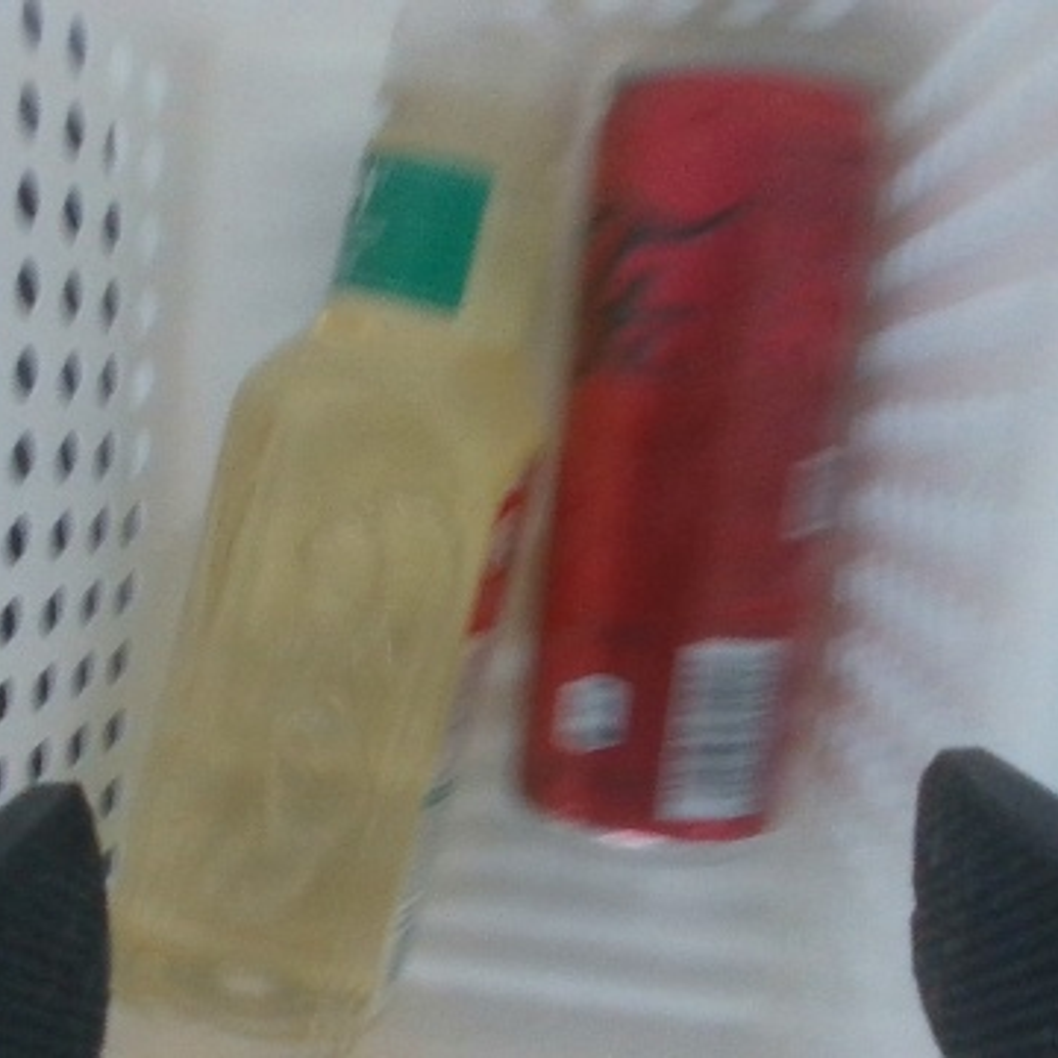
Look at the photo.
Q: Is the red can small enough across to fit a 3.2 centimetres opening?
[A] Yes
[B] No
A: [B]
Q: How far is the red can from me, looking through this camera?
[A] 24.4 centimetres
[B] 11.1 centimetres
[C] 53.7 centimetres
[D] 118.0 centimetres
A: [A]
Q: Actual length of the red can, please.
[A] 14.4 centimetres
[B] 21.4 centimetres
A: [A]
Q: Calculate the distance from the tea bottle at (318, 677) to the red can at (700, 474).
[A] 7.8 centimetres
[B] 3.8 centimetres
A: [A]
